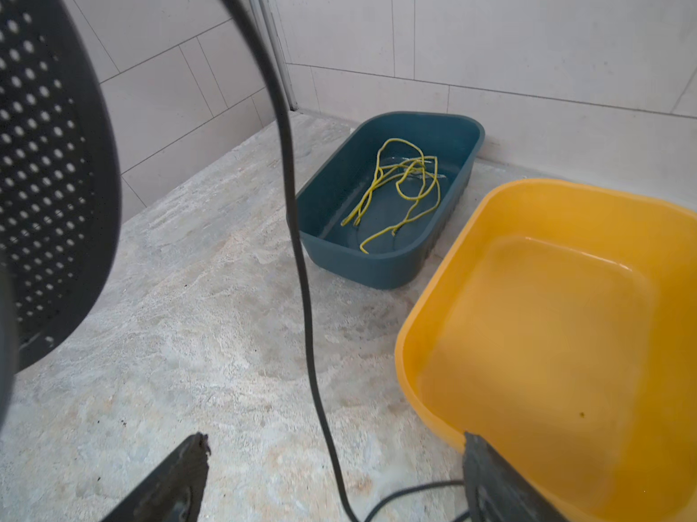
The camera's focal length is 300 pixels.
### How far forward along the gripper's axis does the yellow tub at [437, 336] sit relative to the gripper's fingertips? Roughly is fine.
Close to 0.16 m.

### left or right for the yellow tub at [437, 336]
Right, no doubt.

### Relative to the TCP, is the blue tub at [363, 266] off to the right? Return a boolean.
True

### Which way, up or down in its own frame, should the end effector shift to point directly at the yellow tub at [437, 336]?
It's down.

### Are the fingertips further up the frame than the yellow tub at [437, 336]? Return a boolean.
False.

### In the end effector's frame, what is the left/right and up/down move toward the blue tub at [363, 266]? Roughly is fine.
The gripper should go 0.03 m right and 0.03 m down.

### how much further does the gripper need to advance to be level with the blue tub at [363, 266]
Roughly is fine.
Roughly 0.20 m ahead of the tips.

